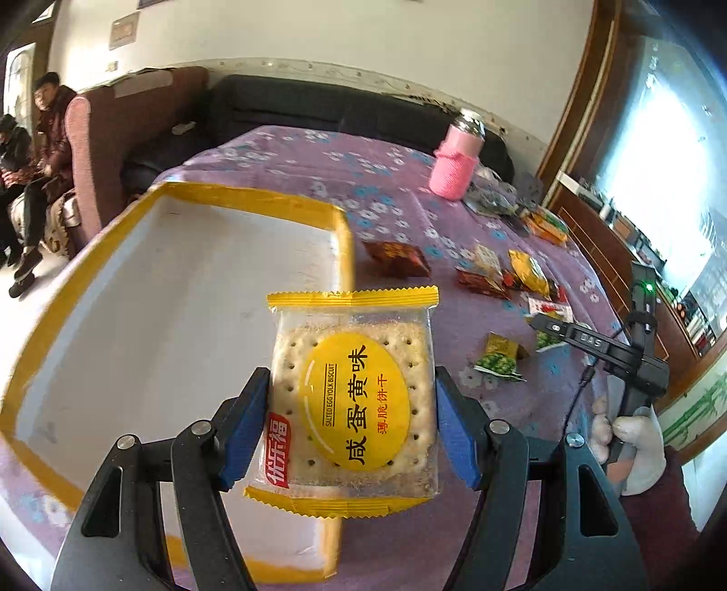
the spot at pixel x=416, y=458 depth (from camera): 0.089 m
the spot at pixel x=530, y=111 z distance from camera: 1.265 m
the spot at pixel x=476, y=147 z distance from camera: 0.432 m
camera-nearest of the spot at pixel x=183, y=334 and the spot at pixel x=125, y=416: The spot at pixel x=125, y=416
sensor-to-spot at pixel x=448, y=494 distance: 0.150 m
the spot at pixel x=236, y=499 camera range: 0.121 m
